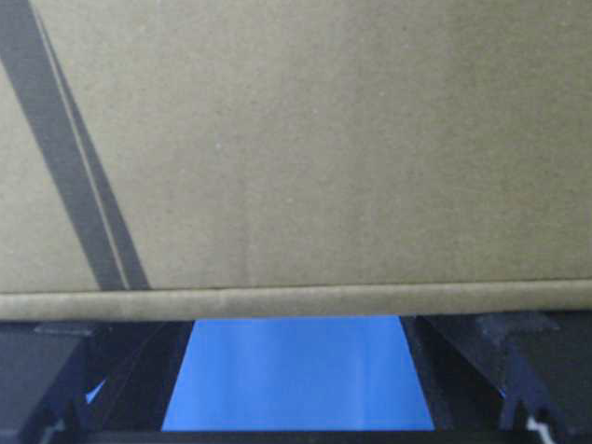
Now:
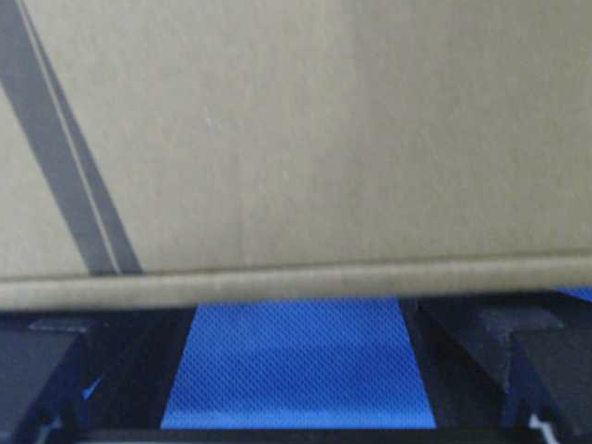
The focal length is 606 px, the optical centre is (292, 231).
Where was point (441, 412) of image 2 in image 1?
on the gripper
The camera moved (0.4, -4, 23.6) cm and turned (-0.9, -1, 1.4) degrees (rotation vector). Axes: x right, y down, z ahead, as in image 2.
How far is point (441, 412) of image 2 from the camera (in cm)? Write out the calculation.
Match in image 1: it moves with the camera, so can't triangulate
Depth by eye ≈ 11.8 cm
